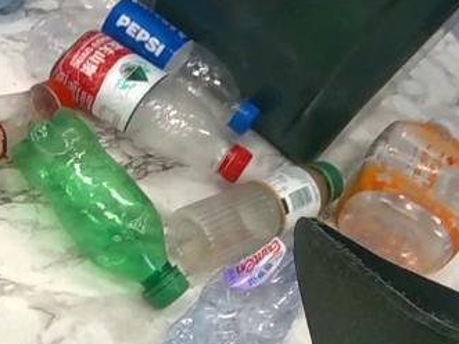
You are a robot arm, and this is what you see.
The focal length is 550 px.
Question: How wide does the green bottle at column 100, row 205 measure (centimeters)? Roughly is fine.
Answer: About 6 cm, judging by the image.

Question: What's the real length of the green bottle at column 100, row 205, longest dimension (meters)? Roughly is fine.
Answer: close to 0.16 m

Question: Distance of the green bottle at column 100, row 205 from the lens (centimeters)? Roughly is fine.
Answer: About 37 cm from the camera.

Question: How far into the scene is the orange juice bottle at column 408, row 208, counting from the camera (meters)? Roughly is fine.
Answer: It's about 0.45 m away.

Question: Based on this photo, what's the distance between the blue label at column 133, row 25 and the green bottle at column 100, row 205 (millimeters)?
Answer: It comes to 212 mm.

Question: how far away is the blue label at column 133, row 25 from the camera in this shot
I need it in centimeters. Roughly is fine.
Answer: Roughly 51 cm.

